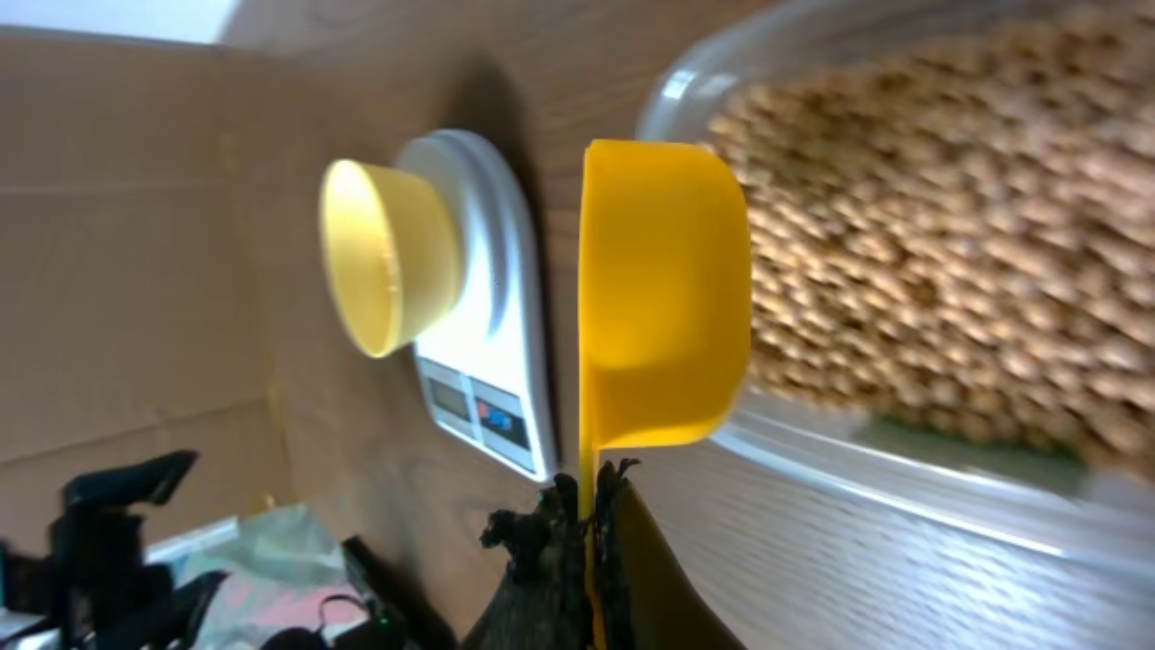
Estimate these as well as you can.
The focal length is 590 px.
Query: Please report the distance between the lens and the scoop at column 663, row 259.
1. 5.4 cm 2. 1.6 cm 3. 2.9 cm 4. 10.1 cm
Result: 4.
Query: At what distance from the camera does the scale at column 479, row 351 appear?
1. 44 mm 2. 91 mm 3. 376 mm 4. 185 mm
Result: 3.
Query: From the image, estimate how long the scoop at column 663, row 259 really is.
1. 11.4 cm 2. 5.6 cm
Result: 2.
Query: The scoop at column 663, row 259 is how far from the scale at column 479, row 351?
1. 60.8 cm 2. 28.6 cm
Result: 2.
